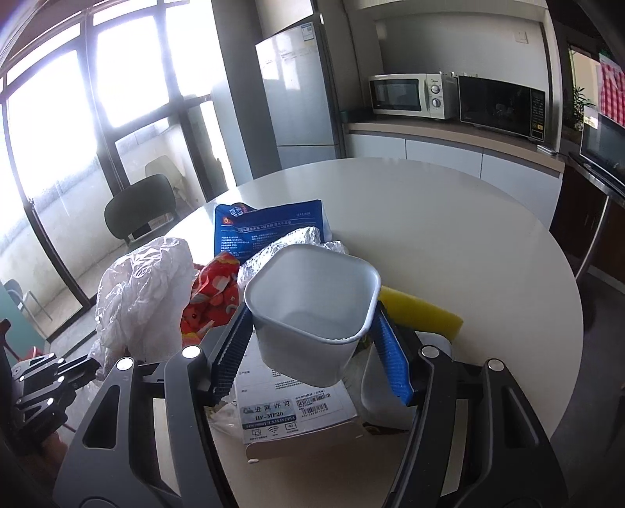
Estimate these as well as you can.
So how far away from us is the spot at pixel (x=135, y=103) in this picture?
48.8 inches

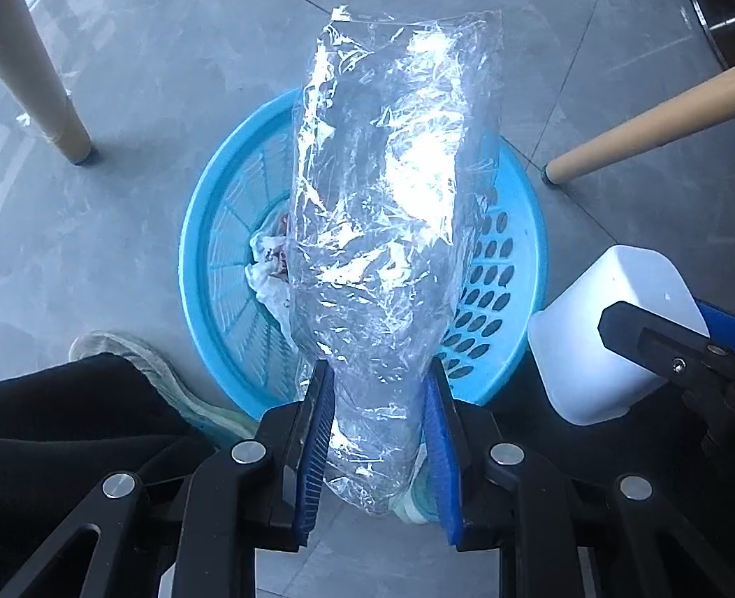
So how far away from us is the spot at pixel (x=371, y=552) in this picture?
23.4 inches

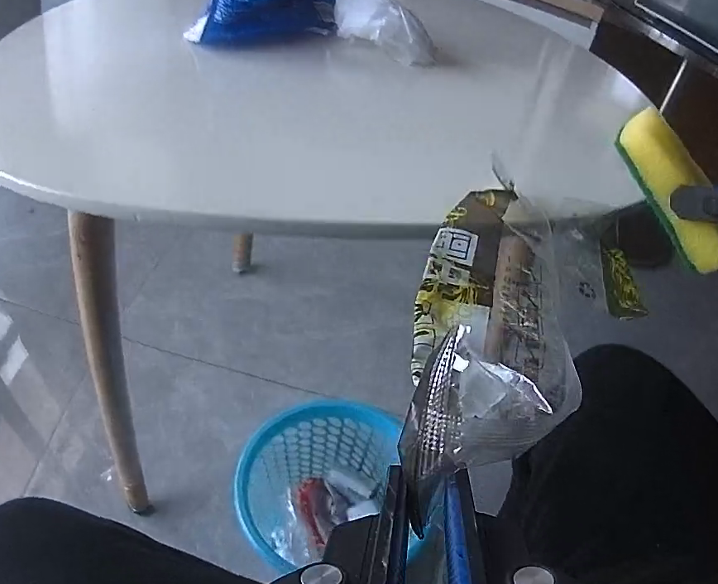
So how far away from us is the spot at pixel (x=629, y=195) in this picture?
12.3 inches

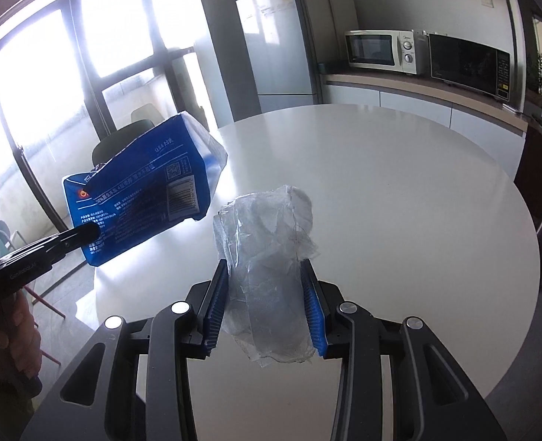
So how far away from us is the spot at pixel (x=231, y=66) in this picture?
54.8 inches

